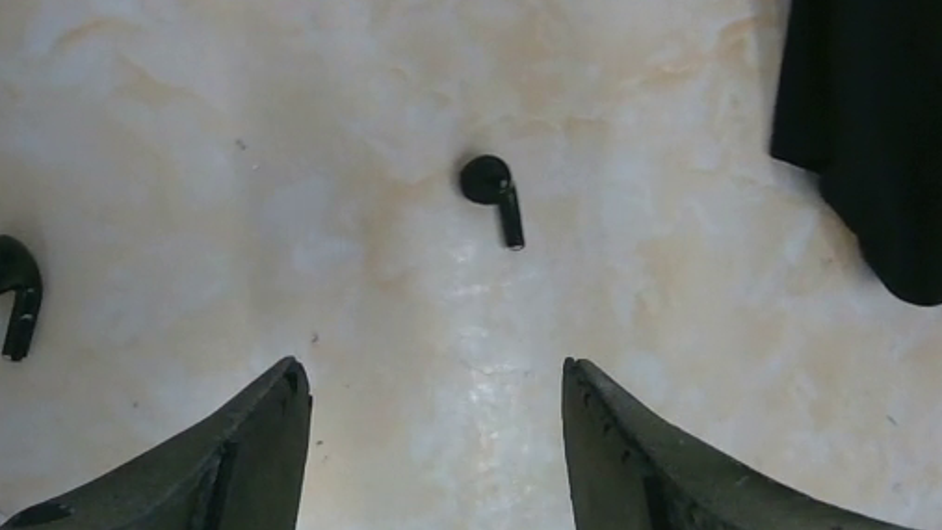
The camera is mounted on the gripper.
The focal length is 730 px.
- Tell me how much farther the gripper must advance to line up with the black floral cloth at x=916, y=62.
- 12.9 cm forward.
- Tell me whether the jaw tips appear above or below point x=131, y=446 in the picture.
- The jaw tips appear above point x=131, y=446 in the picture.
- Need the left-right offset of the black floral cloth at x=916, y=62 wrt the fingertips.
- From here, 15.7 cm right.
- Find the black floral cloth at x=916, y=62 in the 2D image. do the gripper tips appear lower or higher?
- In the 2D image, the gripper tips appear lower than the black floral cloth at x=916, y=62.
